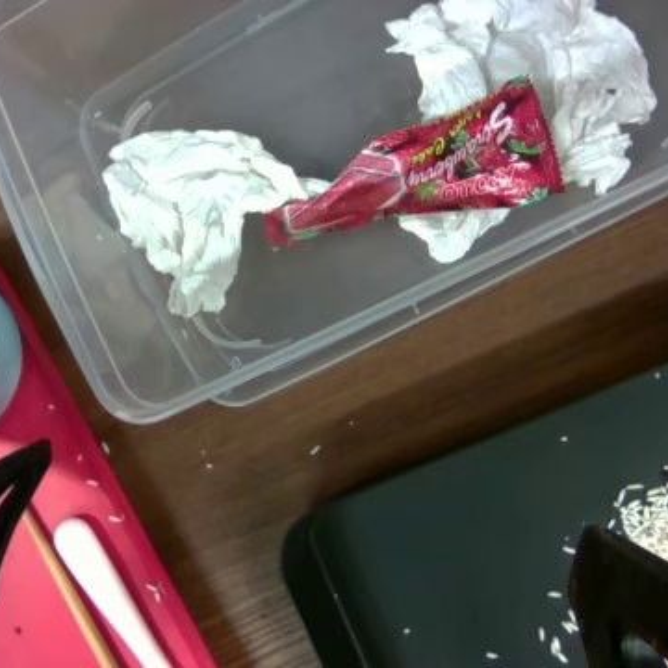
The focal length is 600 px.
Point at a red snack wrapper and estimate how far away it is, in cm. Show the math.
Position in the image: (470, 160)
Edge pixels: (267, 231), (549, 131)
Size in the image = √((549 - 267)² + (231 - 131)²) = 299 px
Actual size ≈ 13.4 cm
Distance = focal length · actual size / size in the image = 600 · 13.4 / 299 = 26.9 cm
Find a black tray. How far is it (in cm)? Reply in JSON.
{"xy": [425, 563], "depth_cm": 29.9}
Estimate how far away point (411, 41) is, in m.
0.292
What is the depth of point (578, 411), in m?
0.290
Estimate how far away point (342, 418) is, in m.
0.309
